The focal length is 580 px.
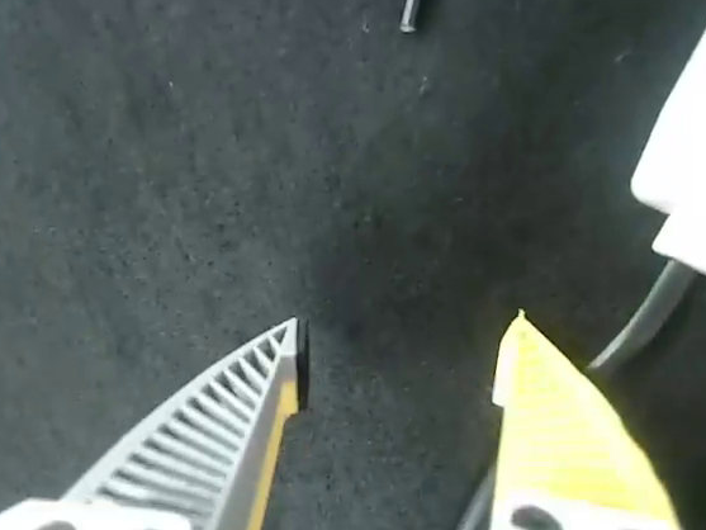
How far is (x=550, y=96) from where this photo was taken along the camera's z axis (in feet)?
0.38

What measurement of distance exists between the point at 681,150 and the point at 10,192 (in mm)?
144

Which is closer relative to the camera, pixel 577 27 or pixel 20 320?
pixel 577 27

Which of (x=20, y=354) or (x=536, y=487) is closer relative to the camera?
(x=536, y=487)

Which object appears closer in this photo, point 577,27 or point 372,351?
point 577,27

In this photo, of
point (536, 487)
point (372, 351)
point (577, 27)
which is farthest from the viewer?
point (372, 351)

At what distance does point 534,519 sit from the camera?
0.07 m

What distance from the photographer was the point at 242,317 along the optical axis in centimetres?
13.6

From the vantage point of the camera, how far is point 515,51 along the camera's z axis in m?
0.12

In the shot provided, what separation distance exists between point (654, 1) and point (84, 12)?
0.12 metres

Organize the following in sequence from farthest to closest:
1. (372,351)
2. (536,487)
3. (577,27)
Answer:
(372,351) → (577,27) → (536,487)

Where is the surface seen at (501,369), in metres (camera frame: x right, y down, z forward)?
(0.029, 0.020, 0.113)

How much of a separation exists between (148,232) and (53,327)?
3.7 centimetres

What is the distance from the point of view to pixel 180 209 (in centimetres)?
13.3

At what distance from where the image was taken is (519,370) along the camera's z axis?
10.7 centimetres

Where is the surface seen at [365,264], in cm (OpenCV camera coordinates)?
(0.3, 0.0, 12.8)

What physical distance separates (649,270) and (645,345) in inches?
0.62

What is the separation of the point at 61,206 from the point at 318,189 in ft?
0.21

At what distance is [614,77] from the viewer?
0.370 ft

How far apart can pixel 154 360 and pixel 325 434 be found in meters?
0.05

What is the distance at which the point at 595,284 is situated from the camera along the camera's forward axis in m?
0.12

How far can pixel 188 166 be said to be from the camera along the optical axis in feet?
0.43

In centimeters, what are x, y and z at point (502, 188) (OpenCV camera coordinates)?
(3.1, -1.6, 12.0)
